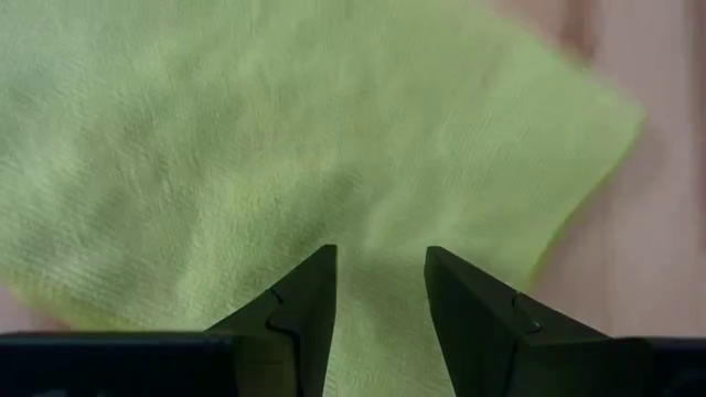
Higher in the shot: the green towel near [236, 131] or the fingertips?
The green towel near [236, 131] is higher in the shot.
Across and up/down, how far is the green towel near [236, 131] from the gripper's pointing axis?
Move the gripper 51 millimeters to the left and 36 millimeters up.
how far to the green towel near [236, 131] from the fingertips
Close to 68 millimeters.
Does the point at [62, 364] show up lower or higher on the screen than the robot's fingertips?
The point at [62, 364] is lower in the frame.
